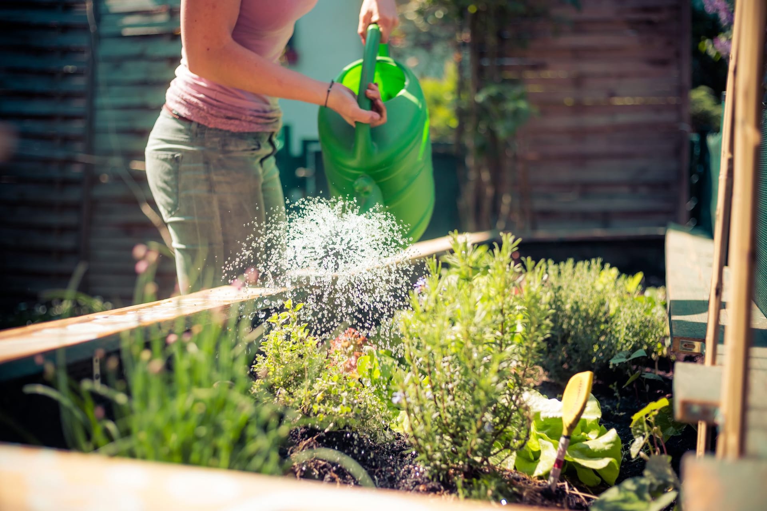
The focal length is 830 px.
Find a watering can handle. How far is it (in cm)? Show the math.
Location: (362, 98)
Edges: (360, 161), (373, 23)
Size in the image = √((373 − 360)² + (161 − 23)²) = 139 px
Physical size ≈ 27.4 cm
Depth = focal length × physical size ÷ size in the image = 830 × 27.4 ÷ 139 = 163.6 cm
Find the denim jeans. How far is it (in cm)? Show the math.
Location: (211, 194)
Edges: (207, 126), (218, 284)
Size in the image = √((218 − 207)² + (284 − 126)²) = 158 px
Physical size ≈ 31.0 cm
Depth = focal length × physical size ÷ size in the image = 830 × 31.0 ÷ 158 = 162.8 cm
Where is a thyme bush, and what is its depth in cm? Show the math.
Location: (471, 357)
Edges: (453, 474), (504, 235)
Size in the image = √((504 − 453)² + (474 − 235)²) = 244 px
Physical size ≈ 36.1 cm
Depth = focal length × physical size ÷ size in the image = 830 × 36.1 ÷ 244 = 122.8 cm
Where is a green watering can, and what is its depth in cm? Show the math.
Location: (383, 145)
Edges: (370, 26), (414, 240)
Size in the image = √((414 − 370)² + (240 − 26)²) = 218 px
Physical size ≈ 45.6 cm
Depth = focal length × physical size ÷ size in the image = 830 × 45.6 ÷ 218 = 173.6 cm
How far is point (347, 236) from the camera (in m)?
1.553
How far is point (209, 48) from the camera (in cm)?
145.2
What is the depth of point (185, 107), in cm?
160.4
